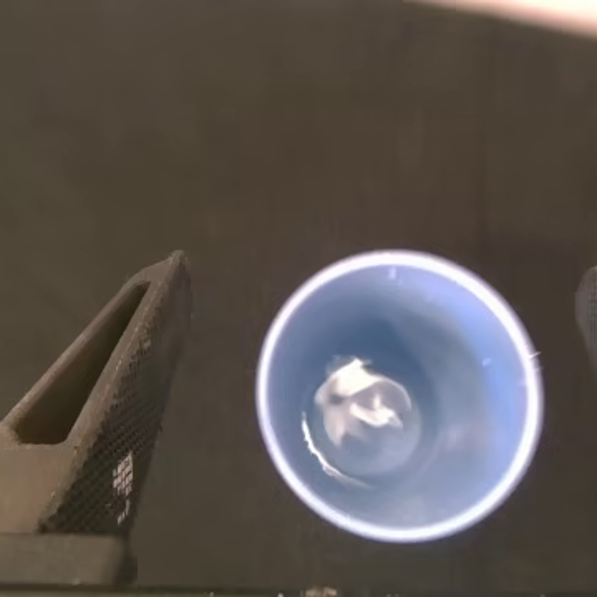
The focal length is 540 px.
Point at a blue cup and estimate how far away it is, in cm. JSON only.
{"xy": [400, 378], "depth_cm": 24.3}
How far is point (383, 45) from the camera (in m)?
0.316
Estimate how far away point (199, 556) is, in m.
0.226
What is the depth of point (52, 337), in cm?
25.0
